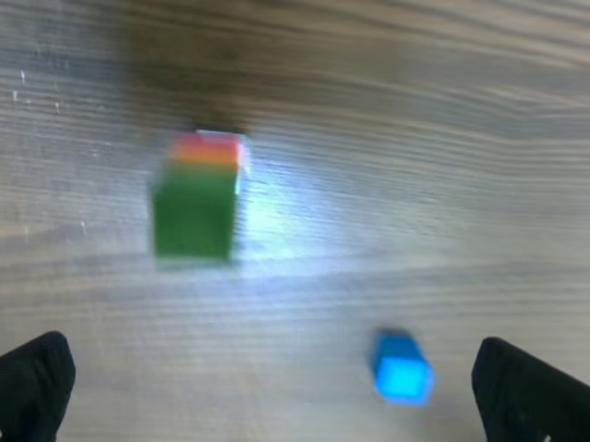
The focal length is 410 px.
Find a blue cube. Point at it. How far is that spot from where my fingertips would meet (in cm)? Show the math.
Where the fingertips would meet: at (274, 353), depth ≈ 9.8 cm
Blue cube: at (401, 369), depth ≈ 24.3 cm
Forward = object depth - fingertip depth = 24.3 - 9.8 = 14.5 cm
Right of the fingertips ≈ 7.6 cm
Down from the fingertips ≈ 5.3 cm
Distance = √(forward² + right² + down²) = √(14.5² + 7.6² + 5.3²) = 17.2 cm
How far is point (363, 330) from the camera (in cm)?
26.5
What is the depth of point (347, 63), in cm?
20.3
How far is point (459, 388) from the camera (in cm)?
28.6
